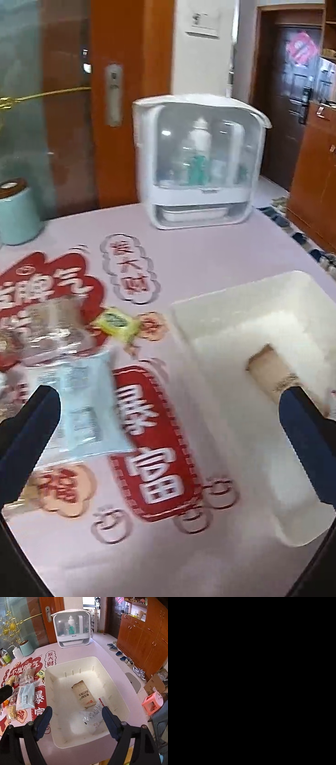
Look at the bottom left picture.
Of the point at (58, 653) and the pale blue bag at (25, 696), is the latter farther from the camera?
nope
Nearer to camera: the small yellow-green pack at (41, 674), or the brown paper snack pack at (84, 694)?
the brown paper snack pack
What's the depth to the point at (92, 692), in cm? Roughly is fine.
34 centimeters
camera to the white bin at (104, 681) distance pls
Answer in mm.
332 millimeters
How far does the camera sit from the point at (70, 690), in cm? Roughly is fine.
34 centimeters
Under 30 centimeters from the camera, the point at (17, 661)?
nope
